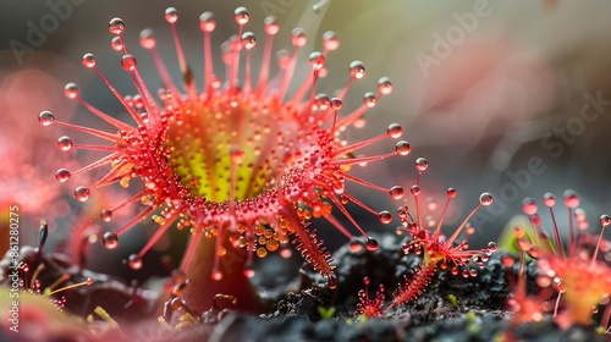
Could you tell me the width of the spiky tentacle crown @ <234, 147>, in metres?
0.019 metres.
